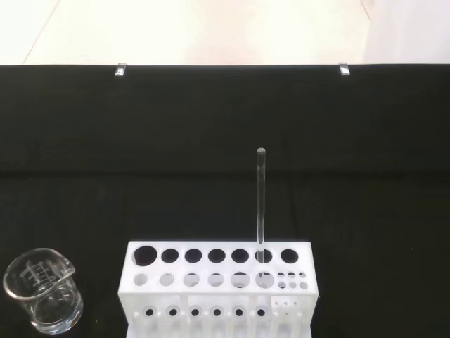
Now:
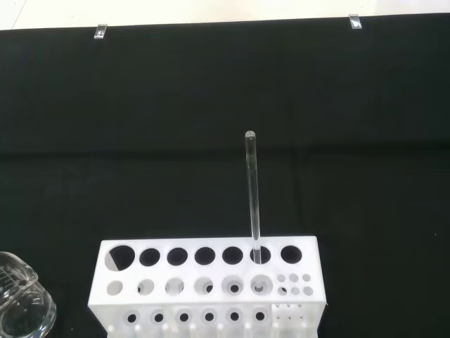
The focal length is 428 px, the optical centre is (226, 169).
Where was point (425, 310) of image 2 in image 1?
[402, 312]
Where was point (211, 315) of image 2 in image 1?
[218, 310]
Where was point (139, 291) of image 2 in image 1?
[161, 283]
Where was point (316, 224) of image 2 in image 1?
[310, 235]
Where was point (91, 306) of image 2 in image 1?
[120, 294]
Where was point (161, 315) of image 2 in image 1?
[175, 310]
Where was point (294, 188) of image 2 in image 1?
[291, 207]
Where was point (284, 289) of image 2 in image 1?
[283, 284]
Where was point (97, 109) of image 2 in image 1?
[117, 136]
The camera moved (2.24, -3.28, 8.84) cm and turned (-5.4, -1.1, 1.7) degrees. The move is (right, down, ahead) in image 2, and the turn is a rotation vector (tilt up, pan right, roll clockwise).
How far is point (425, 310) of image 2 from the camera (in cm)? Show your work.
Match in image 1: (402, 312)
Lens distortion: small
Without the rotation = (402, 312) rotated by (5.4, 1.1, -1.7) degrees = (410, 264)
Disparity in y = 264 - 310 = -46 px
Pixels from centre = 264 - 169 = 95 px
Depth = (focal length · move down - pixels from centre · move ahead) / disparity = (428 · (-3.28) - 95 · 8.84) / (-46) = (-1403.84 - 839.8) / (-46) = -2243.64 / (-46) = 48.8 cm
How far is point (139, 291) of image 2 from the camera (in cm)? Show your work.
Match in image 1: (161, 283)
Lens distortion: small
Without the rotation = (161, 283) rotated by (5.4, 1.1, -1.7) degrees = (173, 242)
Disparity in y = 242 - 291 = -49 px
Pixels from centre = 242 - 169 = 73 px
Depth = (focal length · move down - pixels from centre · move ahead) / disparity = (428 · (-3.28) - 73 · 8.84) / (-49) = (-1403.84 - 645.32) / (-49) = -2049.16 / (-49) = 41.8 cm
